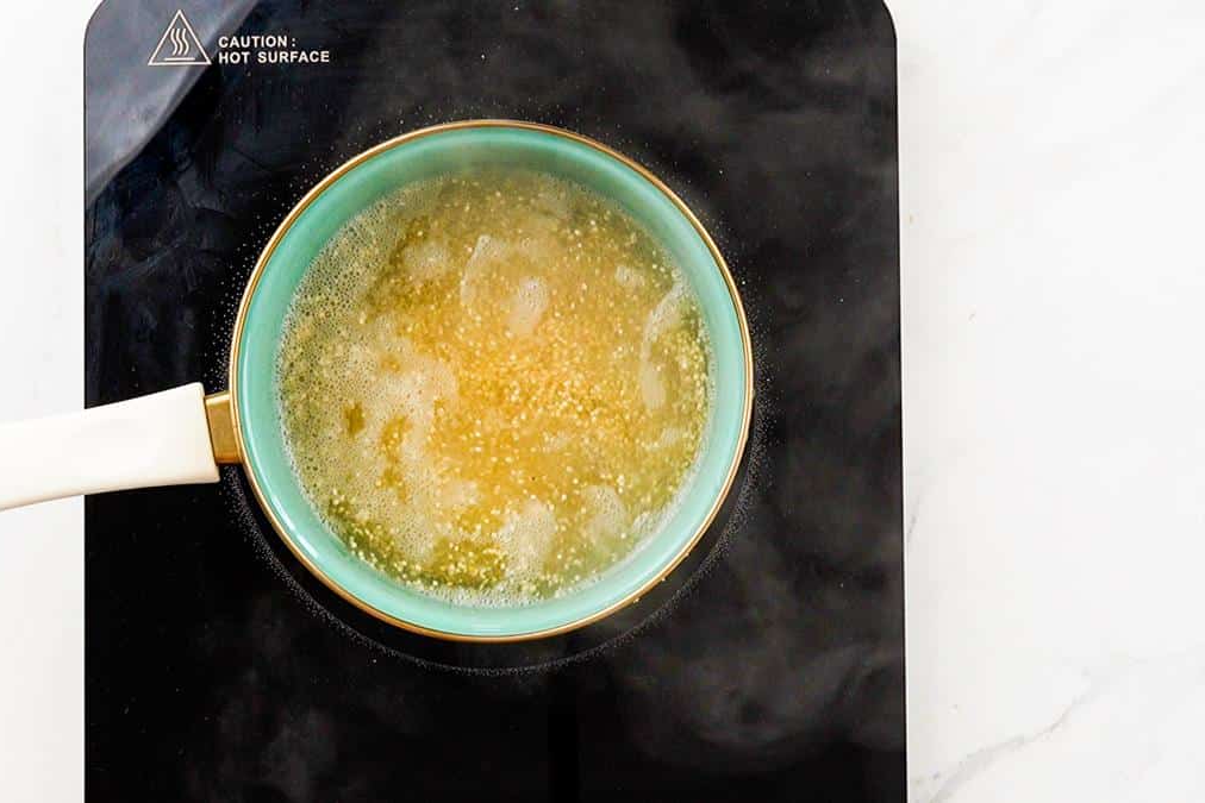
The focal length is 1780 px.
<question>Find the true width of the gold rim of pan at (254, 475).
[A] 85 mm [B] 347 mm [C] 42 mm [D] 172 mm</question>
<answer>D</answer>
<question>the depth at the saucepan at (255, 420)?
[A] 287 mm [B] 587 mm [C] 69 mm [D] 140 mm</question>
<answer>B</answer>
<question>Tell me the distance from the camera to the white handle at (11, 466).
[A] 567 mm [B] 889 mm</question>
<answer>A</answer>
